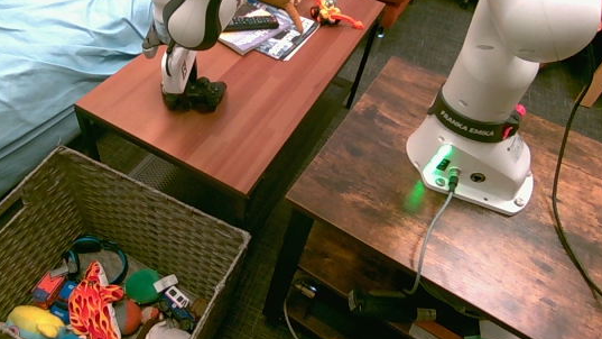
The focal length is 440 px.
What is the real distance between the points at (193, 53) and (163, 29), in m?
0.105
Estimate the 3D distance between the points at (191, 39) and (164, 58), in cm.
13.3
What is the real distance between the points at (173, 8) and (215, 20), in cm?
7.3
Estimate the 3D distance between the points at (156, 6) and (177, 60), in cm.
10.3
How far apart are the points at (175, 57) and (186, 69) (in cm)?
5.6
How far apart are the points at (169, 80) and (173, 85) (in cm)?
1.4
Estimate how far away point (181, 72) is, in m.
0.844
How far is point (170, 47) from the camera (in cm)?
82.3
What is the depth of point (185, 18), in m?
0.692
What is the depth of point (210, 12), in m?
0.681
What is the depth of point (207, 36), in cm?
70.6
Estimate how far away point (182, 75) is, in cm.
85.4
